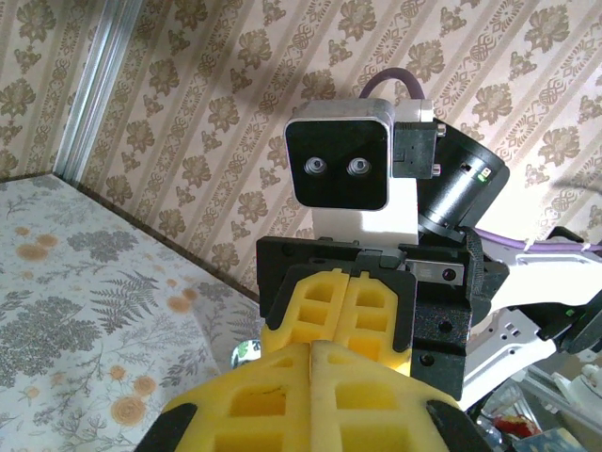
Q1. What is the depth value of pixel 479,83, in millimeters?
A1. 637 mm

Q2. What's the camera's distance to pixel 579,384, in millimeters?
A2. 1078 mm

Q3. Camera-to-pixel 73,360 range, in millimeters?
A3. 463 mm

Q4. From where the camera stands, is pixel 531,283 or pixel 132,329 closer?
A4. pixel 531,283

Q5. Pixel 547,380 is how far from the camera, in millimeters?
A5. 1111 mm

